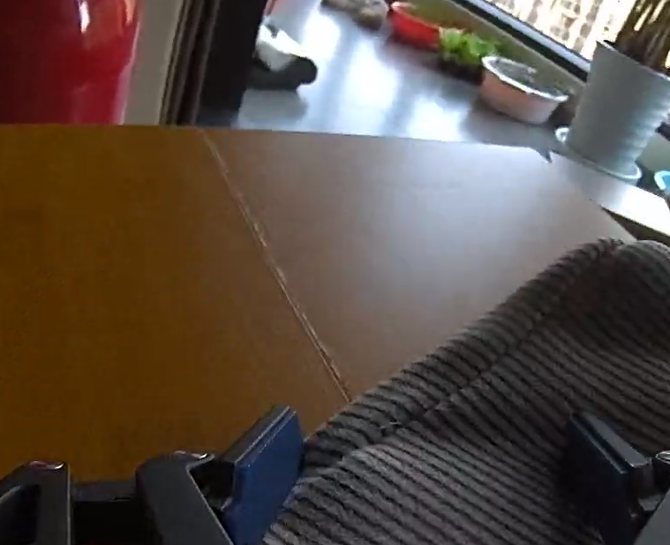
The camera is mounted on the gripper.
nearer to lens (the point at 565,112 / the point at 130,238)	the point at 130,238
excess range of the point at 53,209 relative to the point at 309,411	2.1 inches
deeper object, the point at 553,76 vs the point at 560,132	the point at 553,76
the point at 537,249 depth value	14.4 inches
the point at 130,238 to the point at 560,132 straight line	79.7 inches
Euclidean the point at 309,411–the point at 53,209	5.9 inches
